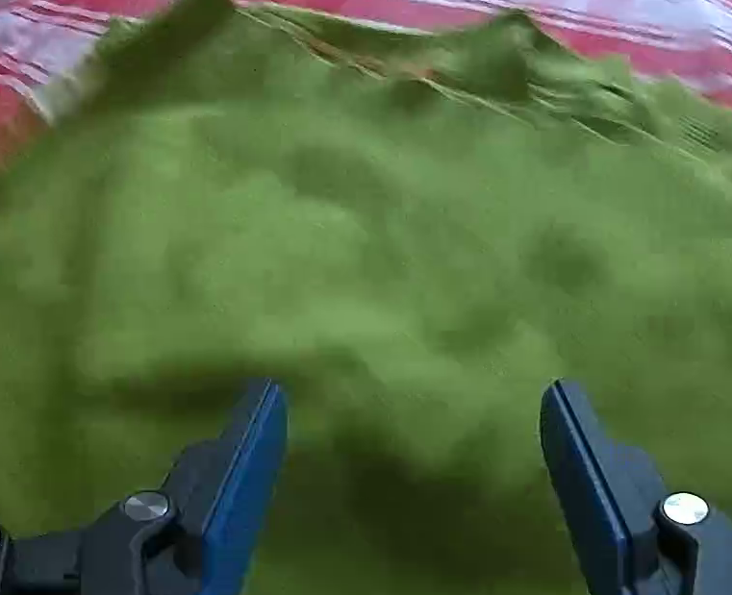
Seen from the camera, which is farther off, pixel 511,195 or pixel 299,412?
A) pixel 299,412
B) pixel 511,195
B

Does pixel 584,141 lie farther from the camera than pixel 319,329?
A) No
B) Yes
B

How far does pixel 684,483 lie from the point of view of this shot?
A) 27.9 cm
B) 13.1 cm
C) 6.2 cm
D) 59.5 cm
B

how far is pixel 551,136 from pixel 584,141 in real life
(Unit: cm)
1.3 cm

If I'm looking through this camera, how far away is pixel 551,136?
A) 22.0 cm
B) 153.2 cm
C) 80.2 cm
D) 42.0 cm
A

